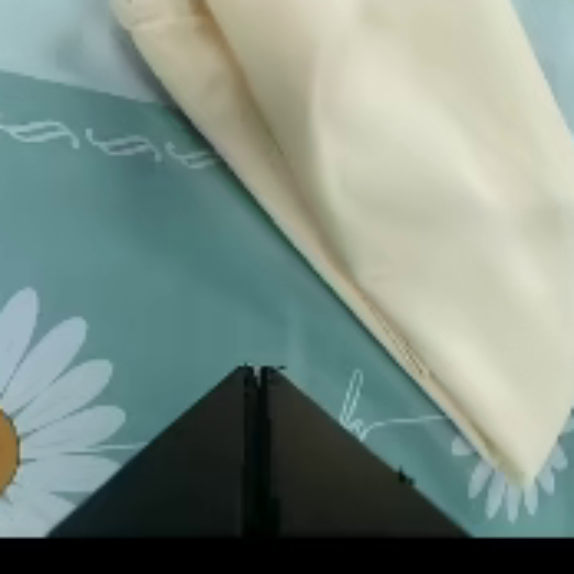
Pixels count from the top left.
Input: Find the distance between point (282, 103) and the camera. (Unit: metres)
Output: I'd say 0.34 m.
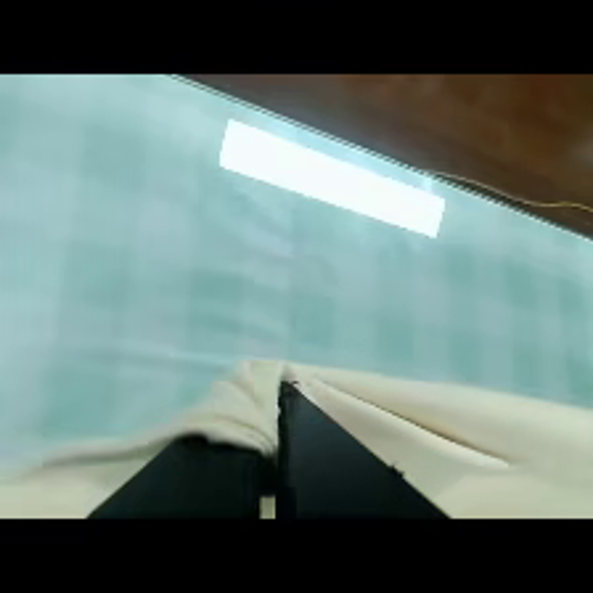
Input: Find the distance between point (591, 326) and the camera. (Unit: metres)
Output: I'd say 0.63 m.
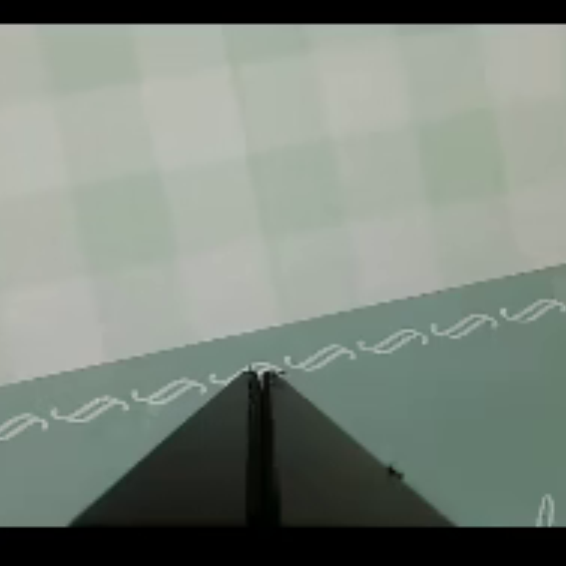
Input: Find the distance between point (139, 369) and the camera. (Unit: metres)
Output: I'd say 0.32 m.
